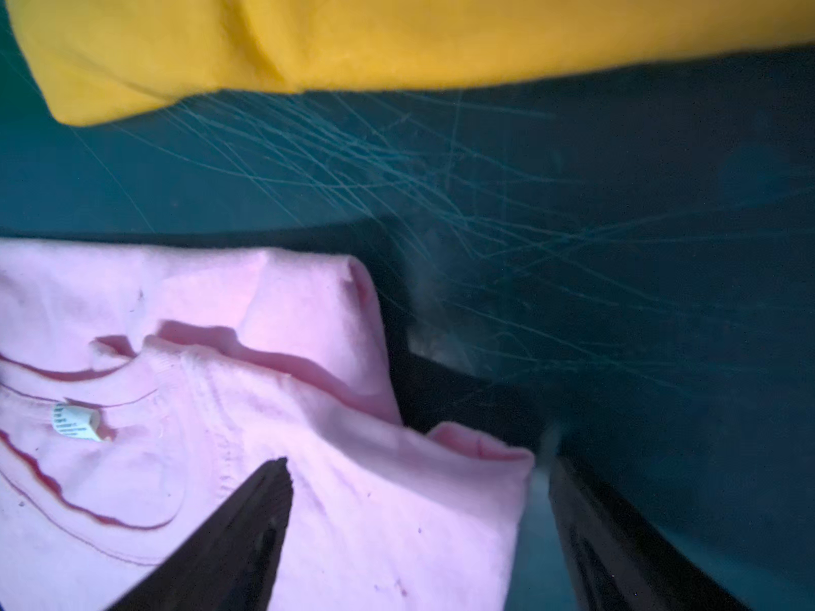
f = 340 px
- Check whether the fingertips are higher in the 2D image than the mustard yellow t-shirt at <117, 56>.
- No
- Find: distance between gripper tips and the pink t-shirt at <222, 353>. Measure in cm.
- About 7.6 cm
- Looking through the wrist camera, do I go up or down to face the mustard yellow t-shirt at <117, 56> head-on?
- Up
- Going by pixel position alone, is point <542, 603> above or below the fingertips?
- Below
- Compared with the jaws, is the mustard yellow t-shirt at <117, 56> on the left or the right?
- Left
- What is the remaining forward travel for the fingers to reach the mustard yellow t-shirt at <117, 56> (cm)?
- About 6.0 cm
